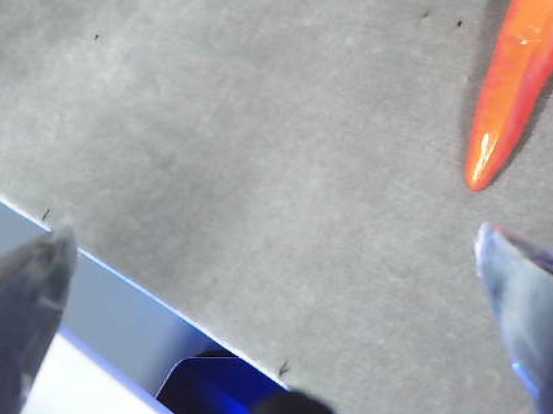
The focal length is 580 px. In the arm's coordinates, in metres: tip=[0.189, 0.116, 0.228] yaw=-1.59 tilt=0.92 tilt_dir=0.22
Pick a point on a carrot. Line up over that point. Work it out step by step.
Carrot: at (525, 71)
Spot straight below the gripper: (395, 367)
Gap right in the image ≈ 0.092 m
Gap up in the image ≈ 0.153 m
Image right, in the arm's axes = (cos(yaw), sin(yaw)) = (cos(-1.59), sin(-1.59)) = (-0.019, -1.000)
Image up, in the arm's axes = (-sin(yaw), cos(yaw)) = (1.000, -0.019)
Move = gap right * image right + gap up * image up = 0.092 * (-0.019, -1.000) + 0.153 * (1.000, -0.019) = (0.151, -0.095) m
Goal = tip + move = (0.189, 0.116) + (0.151, -0.095) = (0.340, 0.021) m
Length of the move = sqrt(0.151^2 + (-0.095)^2) = 0.178 m
Lined up to begin with (within 0.02 m)? 0.178 >= 0.02, so no
